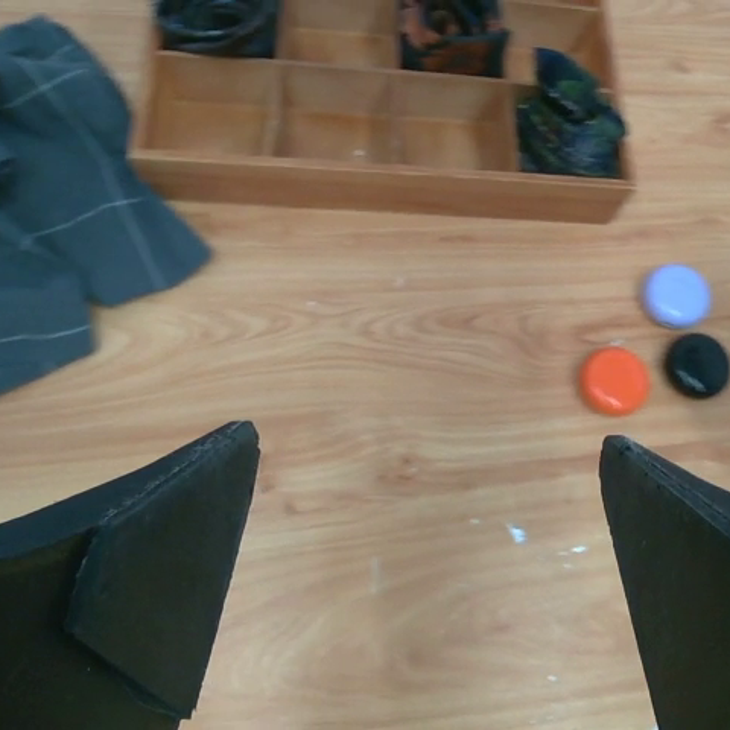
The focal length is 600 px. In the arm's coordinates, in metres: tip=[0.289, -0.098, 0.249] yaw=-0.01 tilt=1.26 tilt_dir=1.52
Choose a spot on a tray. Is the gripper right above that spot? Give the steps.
Tray: pixel (321, 125)
Spot straight below the gripper: (379, 543)
Offset right in the image ~ -0.063 m
Offset up in the image ~ 0.308 m
Image right, in the arm's axes = (cos(yaw), sin(yaw)) = (cos(-0.01), sin(-0.01)) = (1.000, -0.010)
Image up, in the arm's axes = (-sin(yaw), cos(yaw)) = (0.010, 1.000)
Move = offset right * image right + offset up * image up = -0.063 * (1.000, -0.010) + 0.308 * (0.010, 1.000) = (-0.060, 0.309) m
New position = tip + move = (0.289, -0.098) + (-0.060, 0.309) = (0.229, 0.211) m
Distance to move = sqrt((-0.060)**2 + 0.309**2) = 0.315 m
Lined up (within 0.02 m)? 0.315 >= 0.02, so no
